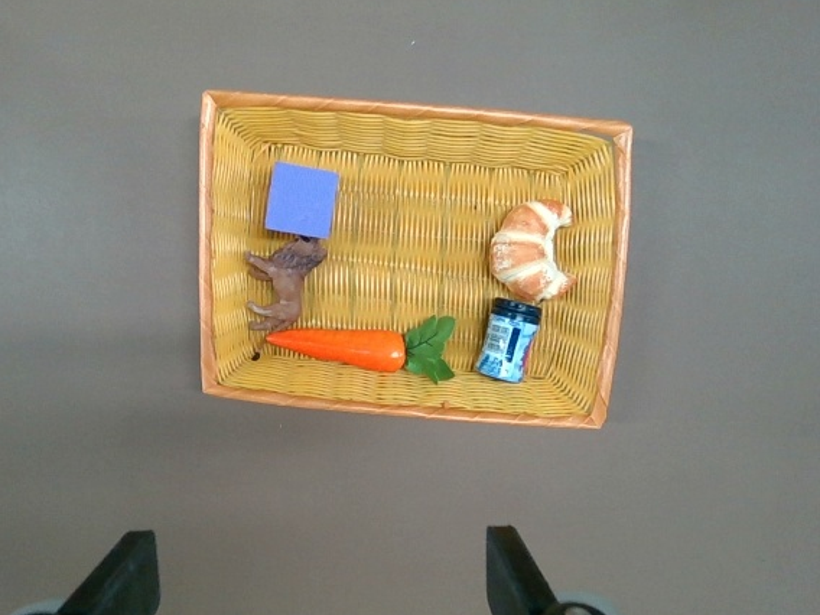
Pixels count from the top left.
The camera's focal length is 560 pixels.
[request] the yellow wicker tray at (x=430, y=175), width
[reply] 39.4 cm
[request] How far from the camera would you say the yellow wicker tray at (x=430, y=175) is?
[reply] 56.5 cm
